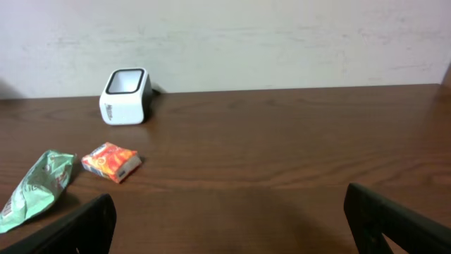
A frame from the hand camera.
Input: The scanner at pixel [127, 96]: still ahead of the fingertips after they advance 16 cm in the direction they face? Write 1 for yes and 0 for no.
Output: 1
Input: left or right of the jaws: the scanner at pixel [127, 96]
Output: Left
Input: How far is the green packet at pixel [35, 186] from the end of the gripper fingers? Use centimeters.
Output: ~29.7 cm
